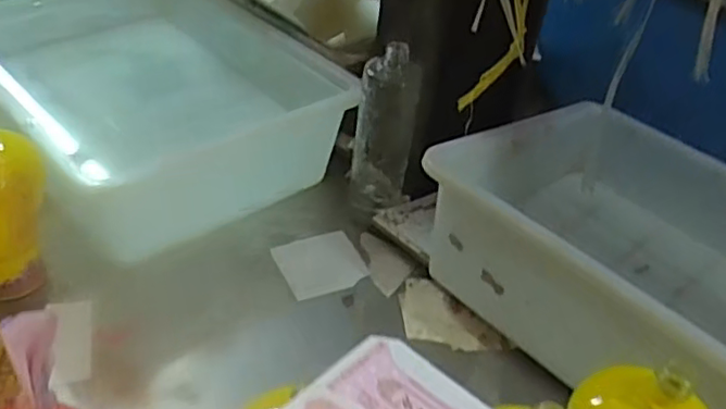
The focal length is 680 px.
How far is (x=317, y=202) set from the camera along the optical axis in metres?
0.948

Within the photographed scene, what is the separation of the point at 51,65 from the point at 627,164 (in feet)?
2.677

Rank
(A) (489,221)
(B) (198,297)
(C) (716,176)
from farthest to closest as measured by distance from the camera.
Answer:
(C) (716,176), (B) (198,297), (A) (489,221)

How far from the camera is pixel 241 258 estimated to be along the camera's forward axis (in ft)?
2.704

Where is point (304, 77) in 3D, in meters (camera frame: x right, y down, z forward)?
(-0.080, -0.173, 0.936)

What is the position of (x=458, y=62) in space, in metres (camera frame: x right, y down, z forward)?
(0.108, -0.162, 0.781)

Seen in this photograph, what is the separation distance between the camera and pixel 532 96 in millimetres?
1085

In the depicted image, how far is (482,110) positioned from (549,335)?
1.305ft

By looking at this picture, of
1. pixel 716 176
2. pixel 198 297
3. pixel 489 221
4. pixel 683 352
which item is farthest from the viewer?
pixel 716 176

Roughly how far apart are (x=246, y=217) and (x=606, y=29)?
566mm

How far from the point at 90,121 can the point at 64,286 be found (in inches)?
10.92

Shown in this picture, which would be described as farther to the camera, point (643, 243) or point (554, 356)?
point (643, 243)

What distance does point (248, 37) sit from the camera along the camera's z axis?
1.008 meters

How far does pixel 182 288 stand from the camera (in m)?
0.771

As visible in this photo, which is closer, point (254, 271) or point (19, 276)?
point (19, 276)

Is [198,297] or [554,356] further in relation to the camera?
[198,297]

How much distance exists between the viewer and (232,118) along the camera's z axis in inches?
37.04

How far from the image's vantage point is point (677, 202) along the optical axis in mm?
893

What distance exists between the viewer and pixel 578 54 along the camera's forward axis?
1.019 meters

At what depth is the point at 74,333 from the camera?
716mm

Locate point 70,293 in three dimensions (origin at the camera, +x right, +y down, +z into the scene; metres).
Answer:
(-0.322, 0.097, 0.753)

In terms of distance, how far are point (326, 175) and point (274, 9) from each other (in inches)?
10.42

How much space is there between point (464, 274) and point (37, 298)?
0.468m
